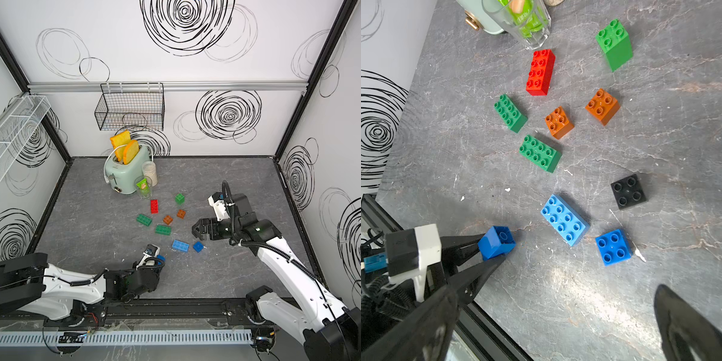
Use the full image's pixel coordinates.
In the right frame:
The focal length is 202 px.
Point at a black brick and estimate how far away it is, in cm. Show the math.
Pixel: (628, 191)
Edge pixels: (614, 197), (641, 187)
Size in the image = √((641 - 614)² + (197 - 187)²) = 29 px
Physical size ≈ 3.2 cm
Distance from the camera = focal length · physical size / size in the image = 202 · 3.2 / 29 = 22.3 cm
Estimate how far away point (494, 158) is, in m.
0.374
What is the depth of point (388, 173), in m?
0.571
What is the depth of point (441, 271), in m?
0.253
